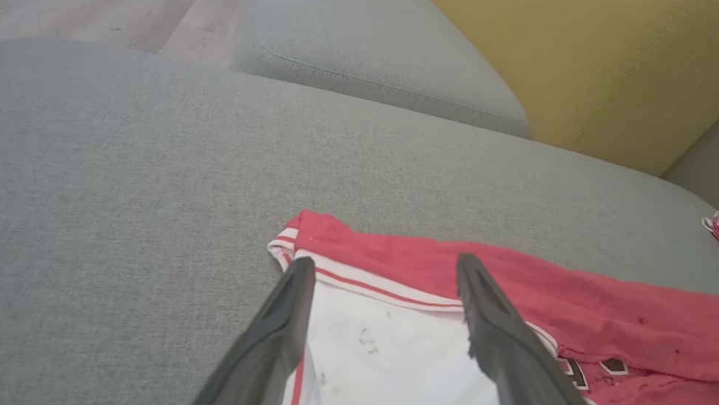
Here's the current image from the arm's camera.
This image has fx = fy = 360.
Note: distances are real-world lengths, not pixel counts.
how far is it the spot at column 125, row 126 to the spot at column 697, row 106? About 894 mm.
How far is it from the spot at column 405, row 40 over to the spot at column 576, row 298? Just about 606 mm.
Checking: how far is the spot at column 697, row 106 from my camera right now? 634 mm, roughly.
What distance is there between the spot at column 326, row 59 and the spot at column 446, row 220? I get 407 mm.
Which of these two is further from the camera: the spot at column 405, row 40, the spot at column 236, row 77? The spot at column 405, row 40 is further.
